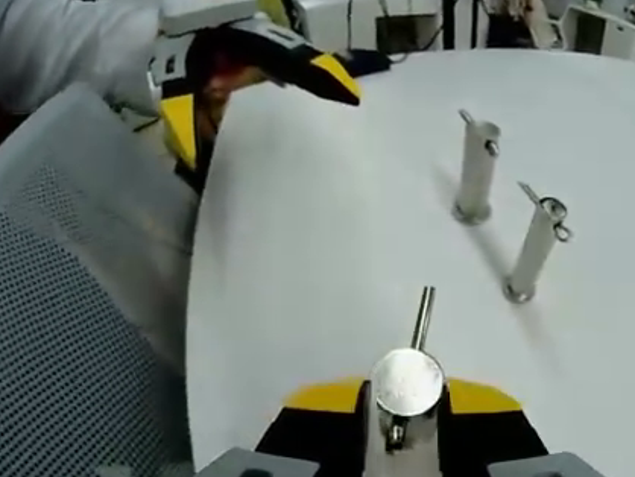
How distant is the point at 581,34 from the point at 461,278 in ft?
13.289

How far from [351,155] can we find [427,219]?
0.101m

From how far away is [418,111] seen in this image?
308 millimetres

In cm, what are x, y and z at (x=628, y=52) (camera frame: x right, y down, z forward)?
(269.2, -180.0, 150.0)

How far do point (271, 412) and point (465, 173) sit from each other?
166 mm

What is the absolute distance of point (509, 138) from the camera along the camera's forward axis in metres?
0.247

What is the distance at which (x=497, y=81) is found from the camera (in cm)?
34.9

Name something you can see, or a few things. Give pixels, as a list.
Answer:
- cotter pin (424, 315)

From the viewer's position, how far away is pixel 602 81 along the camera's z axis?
33.7 cm

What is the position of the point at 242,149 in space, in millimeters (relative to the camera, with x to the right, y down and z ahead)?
(-81, -90, 321)

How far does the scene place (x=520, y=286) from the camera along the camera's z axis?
13.6 cm

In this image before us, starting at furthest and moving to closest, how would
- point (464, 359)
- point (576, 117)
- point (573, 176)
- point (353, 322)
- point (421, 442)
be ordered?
point (576, 117) → point (573, 176) → point (353, 322) → point (464, 359) → point (421, 442)

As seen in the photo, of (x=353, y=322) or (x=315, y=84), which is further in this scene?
(x=315, y=84)

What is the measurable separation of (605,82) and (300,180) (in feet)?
1.790

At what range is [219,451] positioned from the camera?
0.126 metres

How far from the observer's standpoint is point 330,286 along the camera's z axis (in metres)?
0.180

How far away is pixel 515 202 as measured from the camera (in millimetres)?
191

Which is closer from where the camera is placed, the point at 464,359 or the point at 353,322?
the point at 464,359
